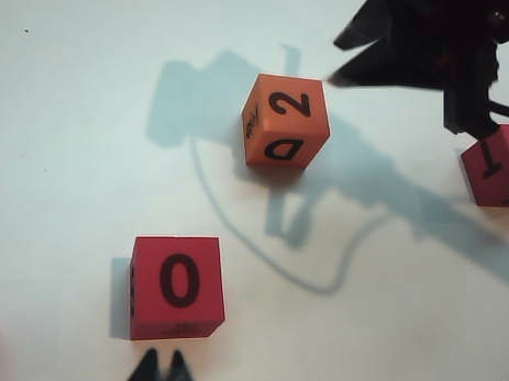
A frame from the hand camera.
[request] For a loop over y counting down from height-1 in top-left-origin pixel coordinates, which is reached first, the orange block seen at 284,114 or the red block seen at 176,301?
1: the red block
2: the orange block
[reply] 1
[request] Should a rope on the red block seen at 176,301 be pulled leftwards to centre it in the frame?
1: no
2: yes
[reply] 1
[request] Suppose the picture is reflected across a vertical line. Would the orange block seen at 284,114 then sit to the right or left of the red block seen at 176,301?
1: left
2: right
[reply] 1
